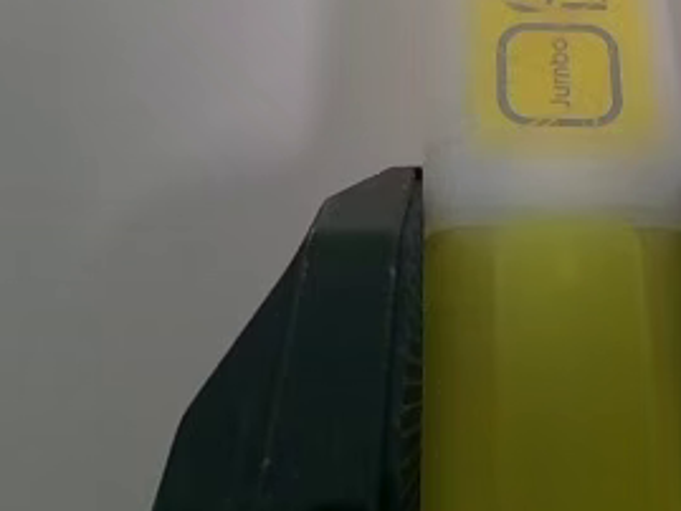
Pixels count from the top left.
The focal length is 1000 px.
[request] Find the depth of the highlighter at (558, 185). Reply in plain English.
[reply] The highlighter at (558, 185) lies at roughly 9 centimeters from the camera.
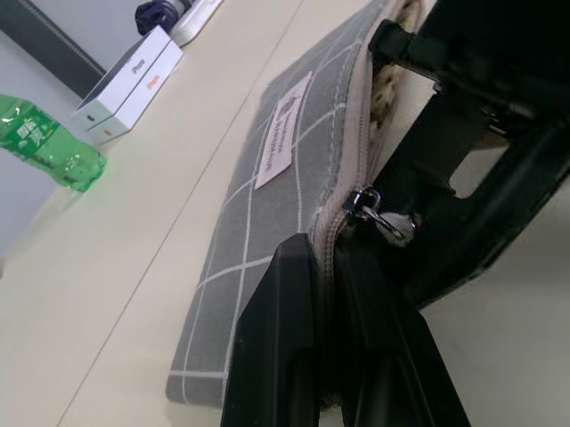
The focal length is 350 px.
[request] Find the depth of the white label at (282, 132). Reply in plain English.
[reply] The white label at (282, 132) lies at roughly 16 centimeters from the camera.
